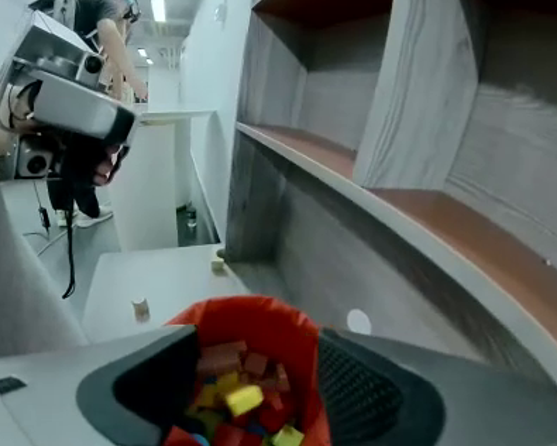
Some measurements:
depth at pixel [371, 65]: 23.6 centimeters
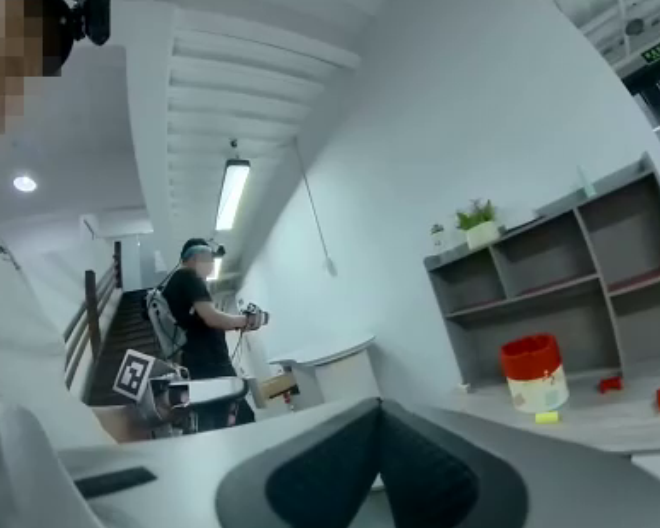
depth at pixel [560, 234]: 62.4 centimeters
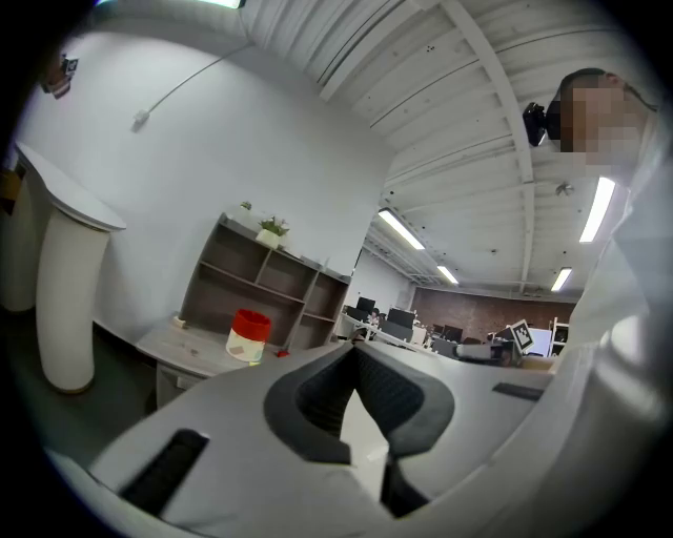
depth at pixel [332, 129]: 110.3 centimeters
